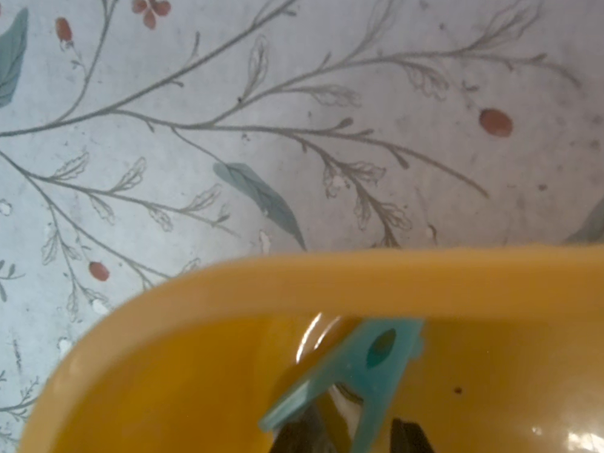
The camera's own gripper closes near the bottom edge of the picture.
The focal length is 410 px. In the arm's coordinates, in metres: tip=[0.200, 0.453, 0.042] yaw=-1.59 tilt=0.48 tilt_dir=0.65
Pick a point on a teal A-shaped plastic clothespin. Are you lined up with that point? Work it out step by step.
Teal A-shaped plastic clothespin: at (378, 358)
Going straight down, the gripper lands at: (359, 433)
Gap right in the image ≈ 0.005 m
Gap up in the image ≈ 0.019 m
Image right, in the arm's axes = (cos(yaw), sin(yaw)) = (cos(-1.59), sin(-1.59)) = (-0.019, -1.000)
Image up, in the arm's axes = (-sin(yaw), cos(yaw)) = (1.000, -0.019)
Move = gap right · image right + gap up · image up = 0.005 · (-0.019, -1.000) + 0.019 · (1.000, -0.019) = (0.019, -0.005) m
New position = tip + move = (0.200, 0.453) + (0.019, -0.005) = (0.219, 0.448) m
Length of the move = √(0.019² + (-0.005)²) = 0.01965 m
Lined up (within 0.02 m)? 0.01965 < 0.02, so yes
